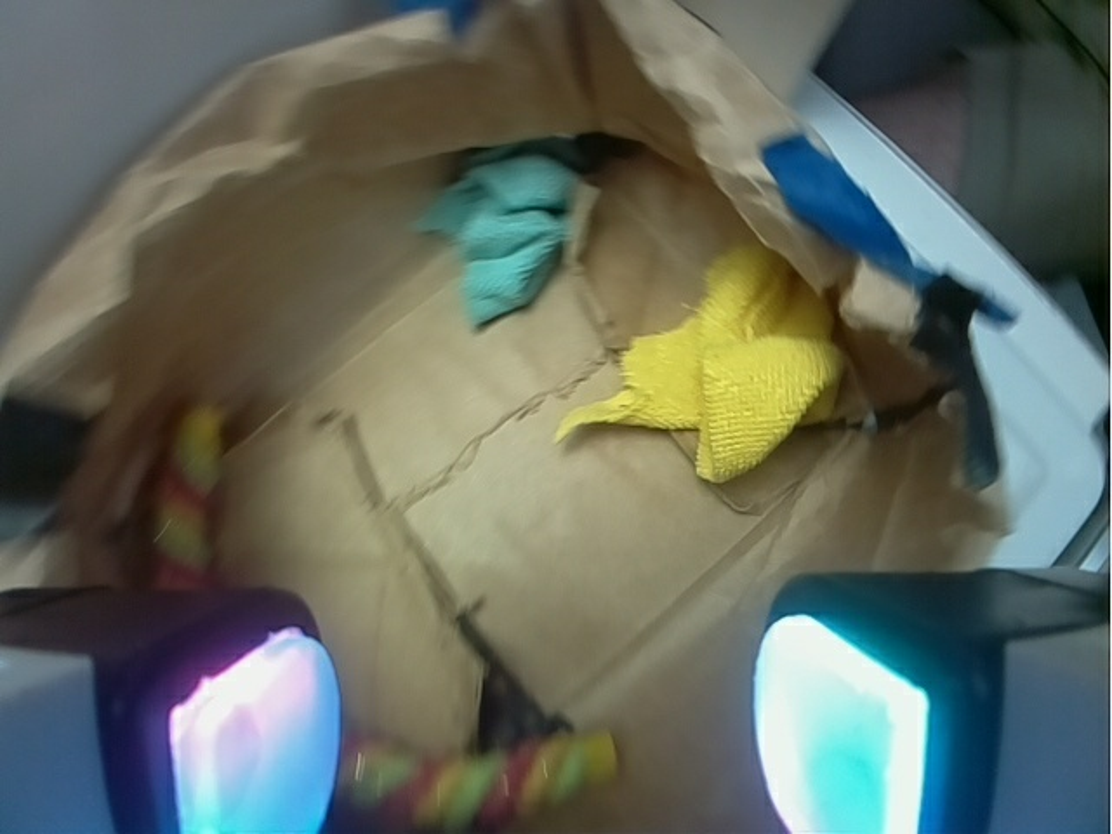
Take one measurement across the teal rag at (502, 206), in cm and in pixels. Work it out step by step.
True size ≈ 5.4 cm
Endpoints: (474, 157), (546, 280)
Size in pixels = √((546 − 474)² + (280 − 157)²) = 143 px
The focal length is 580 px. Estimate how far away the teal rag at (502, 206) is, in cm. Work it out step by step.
Depth = focal length × true size ÷ size in pixels = 580 × 5.4 ÷ 143 = 21.9 cm
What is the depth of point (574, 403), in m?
0.22
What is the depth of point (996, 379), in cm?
22.4
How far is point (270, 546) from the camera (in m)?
0.21
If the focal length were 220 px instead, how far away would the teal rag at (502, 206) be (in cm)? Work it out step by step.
Depth = focal length × true size ÷ size in pixels = 220 × 5.4 ÷ 143 = 8.3 cm
